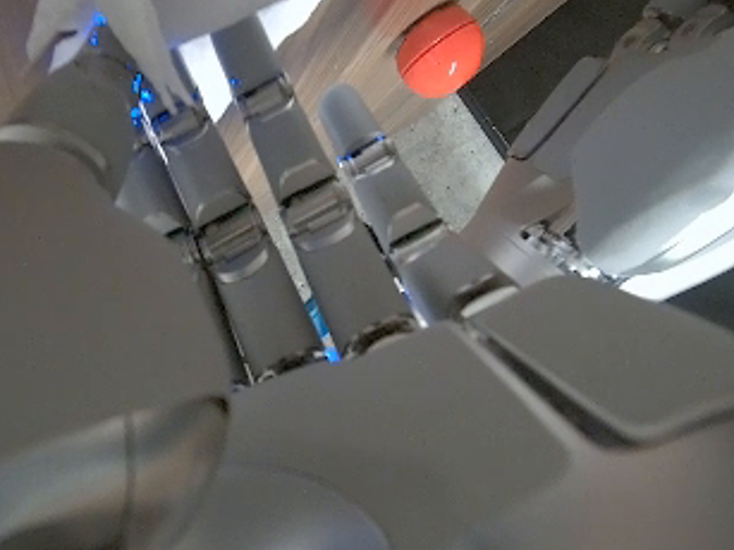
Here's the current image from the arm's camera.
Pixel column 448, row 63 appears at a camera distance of 37 centimetres.
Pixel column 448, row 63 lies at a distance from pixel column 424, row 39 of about 2 centimetres.
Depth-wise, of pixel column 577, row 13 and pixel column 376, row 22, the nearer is pixel column 376, row 22.
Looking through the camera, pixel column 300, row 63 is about 27 centimetres away.
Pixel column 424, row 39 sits 36 centimetres from the camera.
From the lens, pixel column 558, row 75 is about 85 centimetres away.
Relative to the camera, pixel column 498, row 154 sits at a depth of 103 centimetres.
